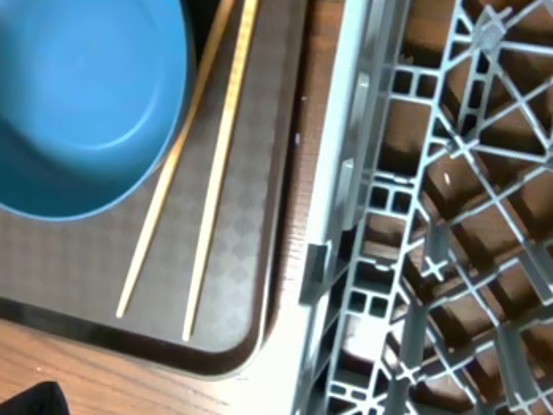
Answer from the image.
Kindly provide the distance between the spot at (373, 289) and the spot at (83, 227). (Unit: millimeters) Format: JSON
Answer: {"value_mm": 218}
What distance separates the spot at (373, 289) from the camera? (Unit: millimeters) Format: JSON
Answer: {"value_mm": 316}
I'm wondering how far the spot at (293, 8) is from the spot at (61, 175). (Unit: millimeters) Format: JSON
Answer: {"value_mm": 197}
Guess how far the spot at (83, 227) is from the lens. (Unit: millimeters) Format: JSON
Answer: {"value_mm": 389}
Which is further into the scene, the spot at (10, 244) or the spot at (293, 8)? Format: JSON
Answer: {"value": "spot at (10, 244)"}
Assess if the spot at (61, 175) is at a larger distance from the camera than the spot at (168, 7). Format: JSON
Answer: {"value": true}
